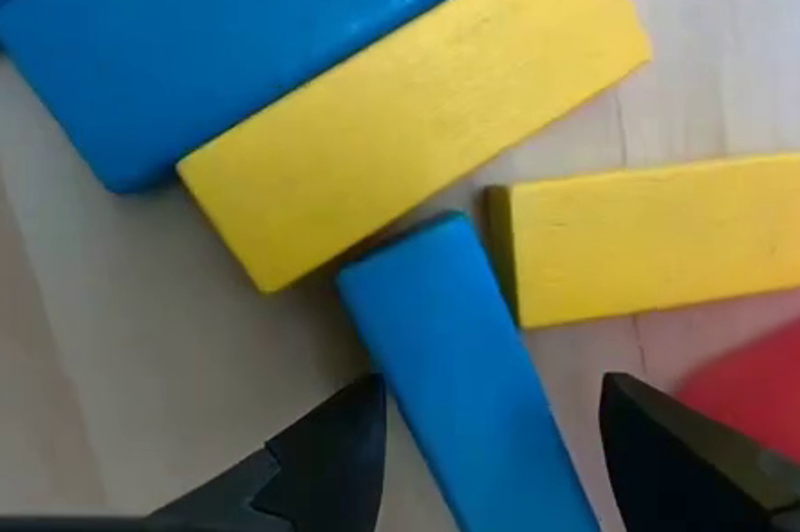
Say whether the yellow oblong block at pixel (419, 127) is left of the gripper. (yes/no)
Yes.

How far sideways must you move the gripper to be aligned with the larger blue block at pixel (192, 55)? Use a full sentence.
The side-to-side move that centers the gripper on the larger blue block at pixel (192, 55) is 45 mm to the left.

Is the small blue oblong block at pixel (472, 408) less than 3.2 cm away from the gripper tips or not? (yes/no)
Yes.

